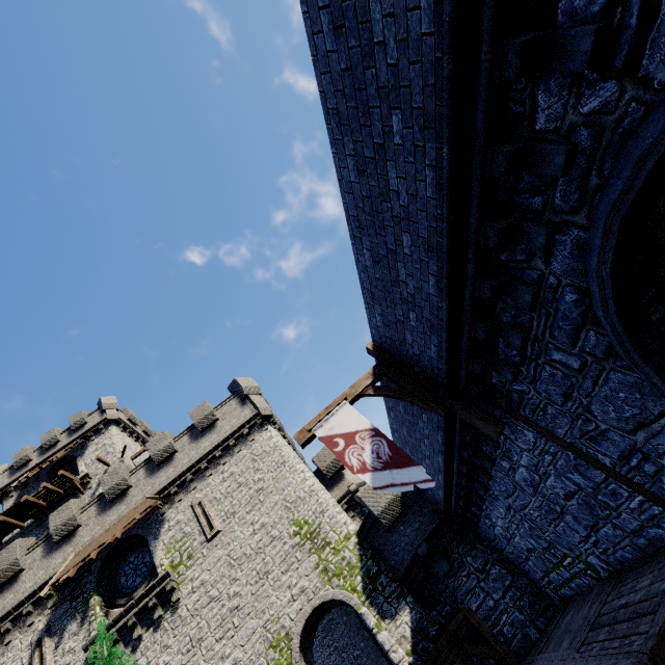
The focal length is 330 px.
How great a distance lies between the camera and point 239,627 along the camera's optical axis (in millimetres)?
14258

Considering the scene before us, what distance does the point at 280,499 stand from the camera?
1767 centimetres

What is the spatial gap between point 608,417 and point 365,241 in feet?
17.4

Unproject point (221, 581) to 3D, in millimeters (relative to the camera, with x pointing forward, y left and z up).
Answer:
(15617, 5198, -11688)

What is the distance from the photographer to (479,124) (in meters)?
3.90

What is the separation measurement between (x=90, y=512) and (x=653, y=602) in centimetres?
2438

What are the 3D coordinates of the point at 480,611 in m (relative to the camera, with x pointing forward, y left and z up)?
(12.41, -5.53, -10.42)

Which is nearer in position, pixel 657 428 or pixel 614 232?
pixel 614 232

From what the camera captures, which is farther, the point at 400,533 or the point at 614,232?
the point at 400,533

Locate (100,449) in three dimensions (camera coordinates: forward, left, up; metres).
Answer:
(29.92, 20.90, -10.52)

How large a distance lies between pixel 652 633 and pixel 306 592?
1364 centimetres

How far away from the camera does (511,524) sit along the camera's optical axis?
35.4 ft

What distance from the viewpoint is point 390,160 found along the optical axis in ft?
17.0

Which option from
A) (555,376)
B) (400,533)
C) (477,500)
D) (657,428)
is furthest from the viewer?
(400,533)

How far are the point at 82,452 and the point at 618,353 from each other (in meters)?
38.4

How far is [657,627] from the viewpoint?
14.6ft

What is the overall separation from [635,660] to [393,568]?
38.3 ft

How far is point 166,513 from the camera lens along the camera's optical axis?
18.5 meters

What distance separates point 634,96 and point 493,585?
15.7 metres

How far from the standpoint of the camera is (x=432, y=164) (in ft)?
15.2

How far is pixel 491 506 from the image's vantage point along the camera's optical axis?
11172 mm

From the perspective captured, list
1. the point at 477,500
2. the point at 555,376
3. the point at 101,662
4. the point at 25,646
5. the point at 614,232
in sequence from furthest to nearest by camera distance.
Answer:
the point at 25,646
the point at 477,500
the point at 101,662
the point at 555,376
the point at 614,232

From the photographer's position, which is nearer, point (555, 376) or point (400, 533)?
point (555, 376)
